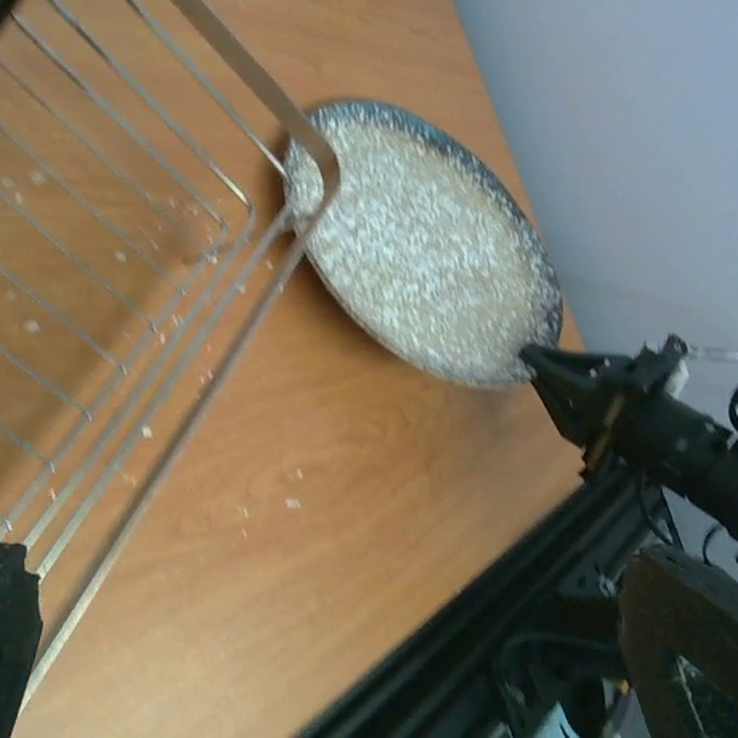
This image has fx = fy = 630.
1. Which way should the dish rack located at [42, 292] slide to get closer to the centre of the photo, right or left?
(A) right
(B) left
A
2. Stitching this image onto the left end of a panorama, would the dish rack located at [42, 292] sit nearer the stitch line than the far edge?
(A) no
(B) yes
A
